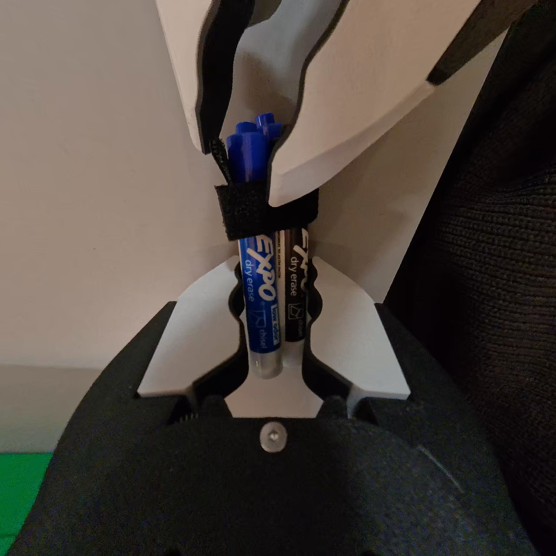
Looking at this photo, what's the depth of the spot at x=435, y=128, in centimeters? about 13 centimeters
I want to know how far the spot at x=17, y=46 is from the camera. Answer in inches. about 4 inches
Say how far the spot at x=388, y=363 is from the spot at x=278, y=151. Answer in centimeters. about 7 centimeters
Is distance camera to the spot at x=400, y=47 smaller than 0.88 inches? no
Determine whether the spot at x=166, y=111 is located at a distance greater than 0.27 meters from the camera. no
